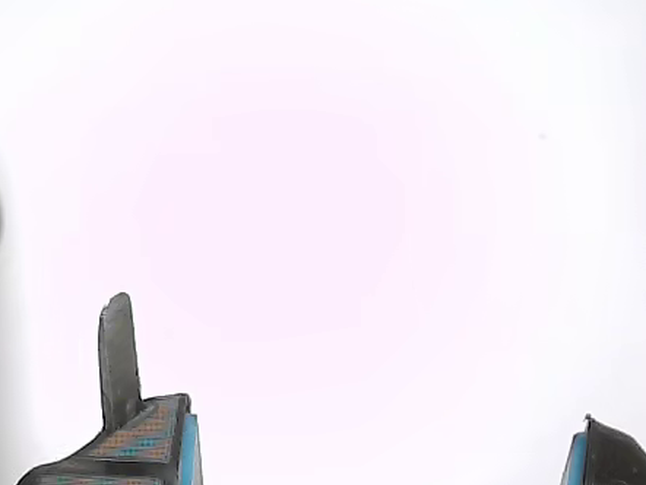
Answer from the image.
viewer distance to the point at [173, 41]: 383 millimetres
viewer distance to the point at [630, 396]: 362 millimetres
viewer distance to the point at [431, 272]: 368 millimetres
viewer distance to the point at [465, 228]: 374 millimetres
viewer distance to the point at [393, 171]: 377 millimetres
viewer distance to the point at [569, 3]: 407 millimetres
